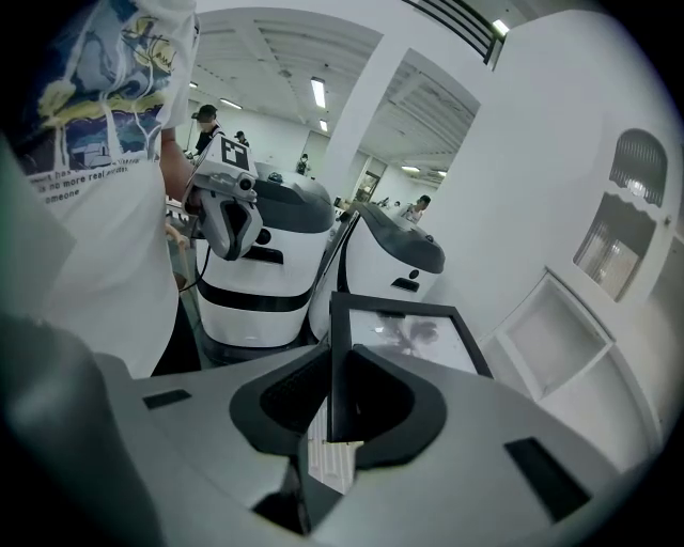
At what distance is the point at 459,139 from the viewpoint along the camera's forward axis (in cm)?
166.2

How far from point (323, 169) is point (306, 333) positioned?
112.0 centimetres

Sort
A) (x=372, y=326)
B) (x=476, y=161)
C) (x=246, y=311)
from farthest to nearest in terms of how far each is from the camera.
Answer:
1. (x=476, y=161)
2. (x=246, y=311)
3. (x=372, y=326)

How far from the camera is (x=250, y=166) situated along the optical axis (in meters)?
0.215

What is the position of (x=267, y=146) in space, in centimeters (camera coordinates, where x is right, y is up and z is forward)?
(-224.0, 377.5, 390.0)

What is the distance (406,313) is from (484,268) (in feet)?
2.853

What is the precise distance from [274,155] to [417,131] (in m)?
4.051

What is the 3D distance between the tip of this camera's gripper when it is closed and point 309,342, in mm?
938

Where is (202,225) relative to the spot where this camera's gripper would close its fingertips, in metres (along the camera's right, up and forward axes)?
(-0.169, 0.111, 0.056)

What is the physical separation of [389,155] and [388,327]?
5514mm

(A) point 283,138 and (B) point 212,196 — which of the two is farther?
(A) point 283,138

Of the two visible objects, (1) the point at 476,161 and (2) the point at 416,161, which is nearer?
(1) the point at 476,161

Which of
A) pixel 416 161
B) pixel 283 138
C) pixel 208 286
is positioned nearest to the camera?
pixel 208 286

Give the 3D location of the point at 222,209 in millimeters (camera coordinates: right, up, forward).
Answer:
(-156, 81, 175)

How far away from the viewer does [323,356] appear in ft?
0.318

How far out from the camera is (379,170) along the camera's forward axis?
4.638 m

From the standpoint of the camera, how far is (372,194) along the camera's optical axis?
4998 millimetres

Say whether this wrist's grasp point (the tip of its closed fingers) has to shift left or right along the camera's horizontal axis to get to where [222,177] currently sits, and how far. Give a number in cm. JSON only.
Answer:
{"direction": "left", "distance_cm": 16.2}

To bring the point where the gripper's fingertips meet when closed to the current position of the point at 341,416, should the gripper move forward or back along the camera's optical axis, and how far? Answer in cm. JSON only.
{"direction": "back", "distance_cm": 2.2}

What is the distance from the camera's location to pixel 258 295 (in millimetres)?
571

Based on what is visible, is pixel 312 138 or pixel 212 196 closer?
pixel 212 196

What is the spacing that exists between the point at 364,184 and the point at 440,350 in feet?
18.524

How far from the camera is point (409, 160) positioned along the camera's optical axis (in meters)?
3.522

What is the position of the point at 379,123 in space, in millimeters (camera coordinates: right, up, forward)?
(730, 2877, 2430)

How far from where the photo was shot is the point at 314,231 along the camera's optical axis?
510 mm

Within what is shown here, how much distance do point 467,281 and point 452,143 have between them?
262.4cm

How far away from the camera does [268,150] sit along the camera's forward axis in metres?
3.957
